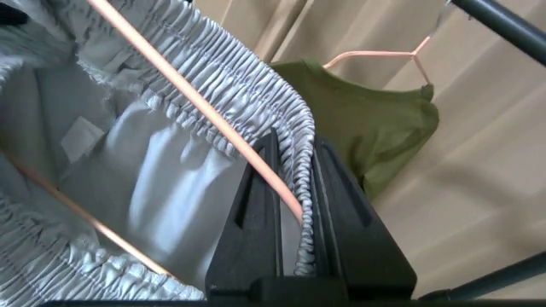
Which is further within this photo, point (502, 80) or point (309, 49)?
point (309, 49)

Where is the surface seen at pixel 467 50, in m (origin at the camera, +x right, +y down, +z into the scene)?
(0.315, -0.160, 0.435)

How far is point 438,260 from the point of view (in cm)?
59.2

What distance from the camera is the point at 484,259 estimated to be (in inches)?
21.16

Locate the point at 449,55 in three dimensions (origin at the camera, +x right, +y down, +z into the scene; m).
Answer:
(0.296, -0.158, 0.452)

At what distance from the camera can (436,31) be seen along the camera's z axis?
17.78 inches

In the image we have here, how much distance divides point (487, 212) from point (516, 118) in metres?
0.180

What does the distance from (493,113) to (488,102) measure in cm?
2.0

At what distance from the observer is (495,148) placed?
18.11 inches

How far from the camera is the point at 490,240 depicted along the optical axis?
1.697 feet

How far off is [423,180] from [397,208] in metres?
0.092

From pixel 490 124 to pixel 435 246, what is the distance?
0.917 ft

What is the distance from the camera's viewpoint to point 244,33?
0.738 metres

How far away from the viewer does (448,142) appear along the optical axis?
0.497 m

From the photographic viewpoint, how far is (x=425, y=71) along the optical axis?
479mm

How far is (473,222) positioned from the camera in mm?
523

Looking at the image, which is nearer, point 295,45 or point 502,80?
point 502,80

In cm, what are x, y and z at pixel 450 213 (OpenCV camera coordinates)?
(35.9, 12.2, 54.2)

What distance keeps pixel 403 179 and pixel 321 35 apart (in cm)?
37.0

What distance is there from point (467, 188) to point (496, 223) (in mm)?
80
